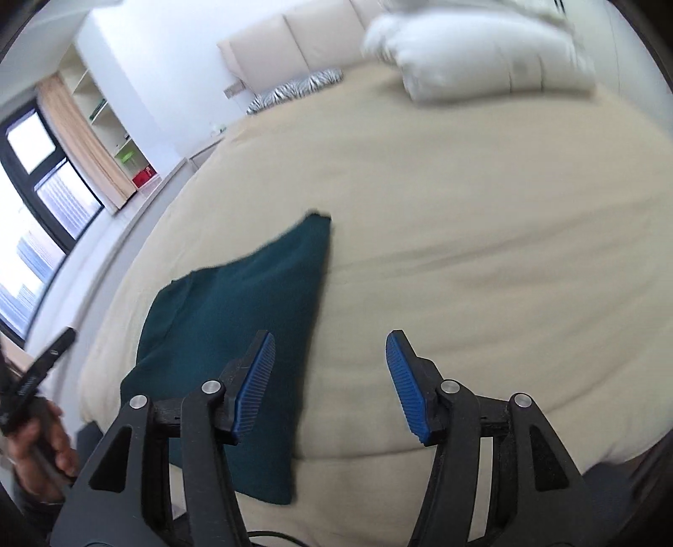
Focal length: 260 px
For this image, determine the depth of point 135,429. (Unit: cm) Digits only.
5.2
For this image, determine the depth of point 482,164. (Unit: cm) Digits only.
34.2
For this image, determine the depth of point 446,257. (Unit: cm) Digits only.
27.1
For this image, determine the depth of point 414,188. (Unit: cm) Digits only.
36.2
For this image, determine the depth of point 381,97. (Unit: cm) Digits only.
72.6
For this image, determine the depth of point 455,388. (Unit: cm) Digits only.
7.5
